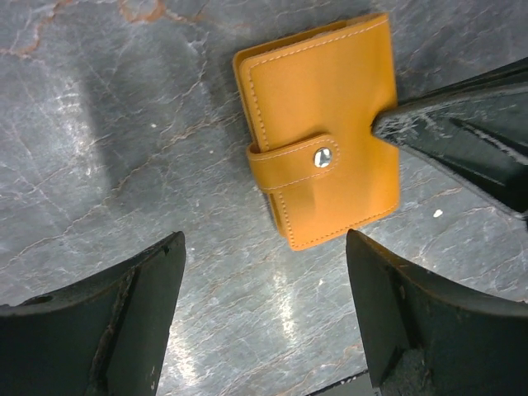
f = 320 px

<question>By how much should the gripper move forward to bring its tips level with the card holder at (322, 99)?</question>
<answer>47 mm</answer>
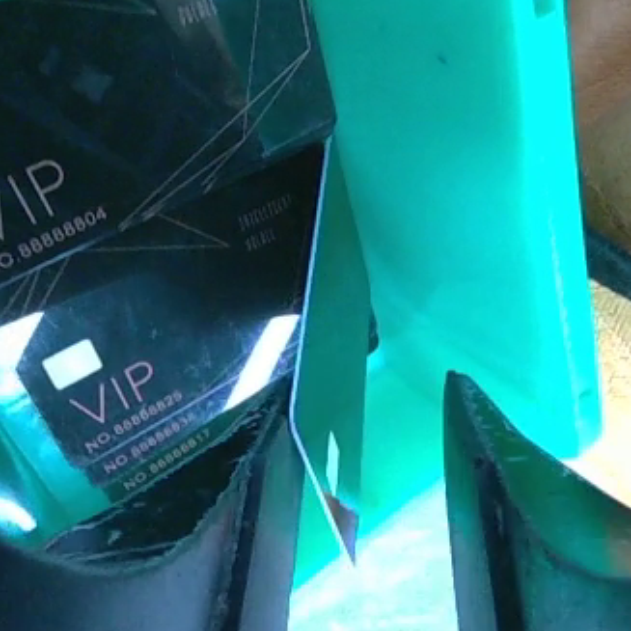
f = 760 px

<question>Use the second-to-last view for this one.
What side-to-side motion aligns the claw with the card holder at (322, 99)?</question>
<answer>27 mm right</answer>
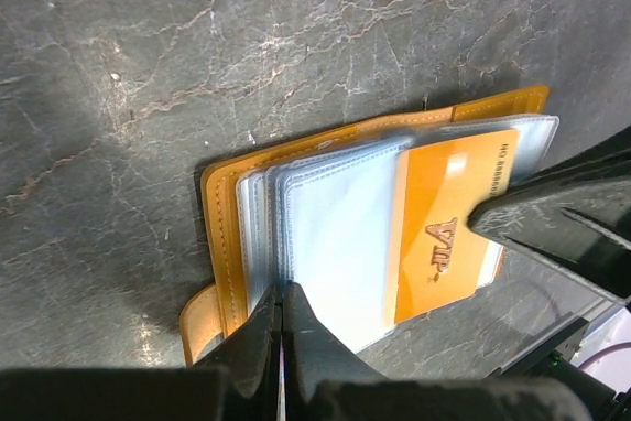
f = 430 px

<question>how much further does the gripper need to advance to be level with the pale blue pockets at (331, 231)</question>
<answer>16 mm</answer>
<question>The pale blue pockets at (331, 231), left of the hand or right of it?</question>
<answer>Right</answer>
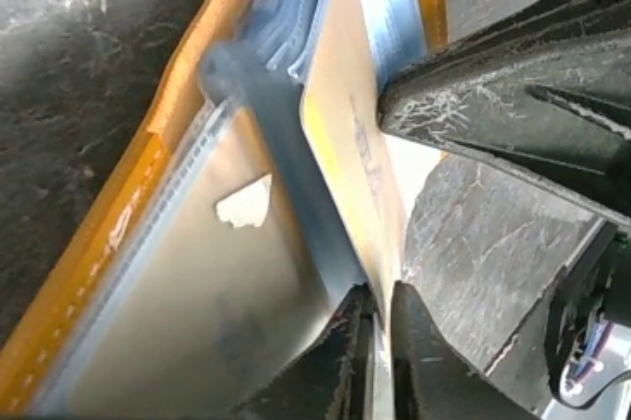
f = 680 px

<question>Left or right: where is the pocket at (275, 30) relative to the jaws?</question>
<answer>Left</answer>
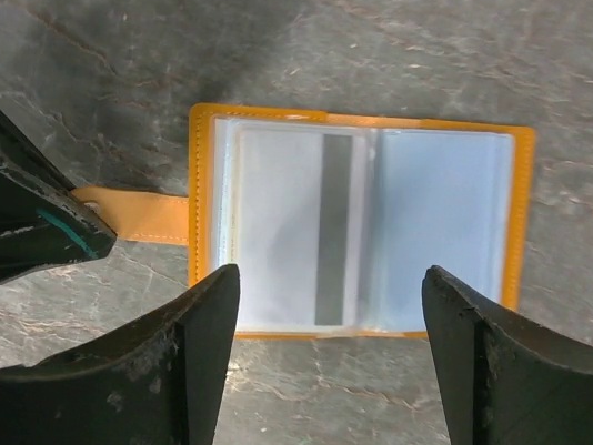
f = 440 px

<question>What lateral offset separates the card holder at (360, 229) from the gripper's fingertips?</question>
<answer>14 mm right</answer>
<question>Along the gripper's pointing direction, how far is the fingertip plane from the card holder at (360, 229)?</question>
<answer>43 mm</answer>
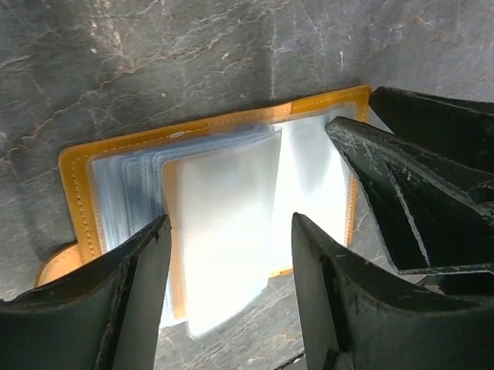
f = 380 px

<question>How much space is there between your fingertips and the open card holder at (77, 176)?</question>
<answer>60 mm</answer>
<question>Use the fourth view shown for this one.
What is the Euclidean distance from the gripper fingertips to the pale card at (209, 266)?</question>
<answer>40 mm</answer>
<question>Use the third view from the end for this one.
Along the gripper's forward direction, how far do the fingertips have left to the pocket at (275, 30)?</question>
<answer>23 mm</answer>
